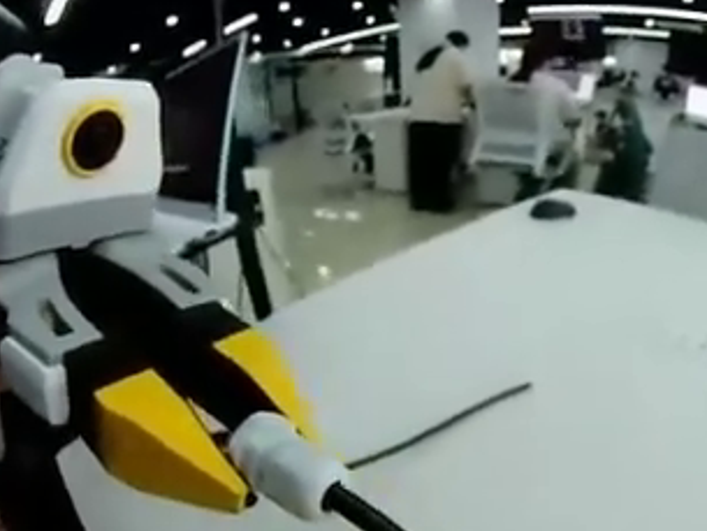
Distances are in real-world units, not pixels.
The distance separating the spot at (181,126) and the spot at (434,448) is roughly 0.61 metres.
The distance separating the spot at (460,5) and the spot at (147,504) is roughly 6.13 metres.
The distance separating the spot at (606,8) and the spot at (277,38) is roughly 3.96 metres.
In this photo, of the spot at (181,126) and the spot at (277,38), the one closer to the camera is the spot at (181,126).
The distance between the camera and the spot at (460,5) comes out to 5.31 metres.
